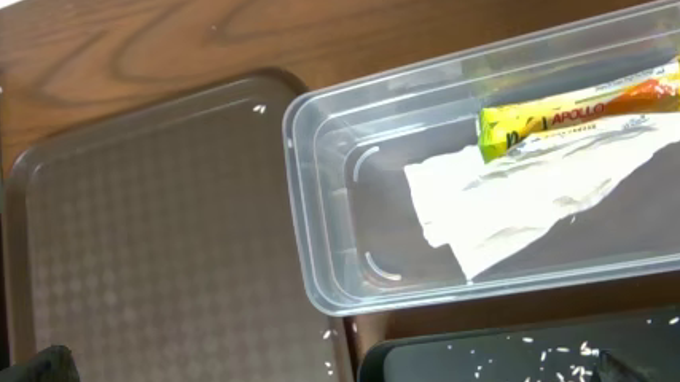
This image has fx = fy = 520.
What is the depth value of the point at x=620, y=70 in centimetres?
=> about 33.2cm
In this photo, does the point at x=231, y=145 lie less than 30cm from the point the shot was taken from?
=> no
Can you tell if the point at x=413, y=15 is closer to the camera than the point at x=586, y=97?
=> no
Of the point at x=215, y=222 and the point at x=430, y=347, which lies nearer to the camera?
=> the point at x=430, y=347
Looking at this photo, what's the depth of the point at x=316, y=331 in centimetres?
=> about 38.6cm
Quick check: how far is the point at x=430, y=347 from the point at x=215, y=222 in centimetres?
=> about 19.5cm
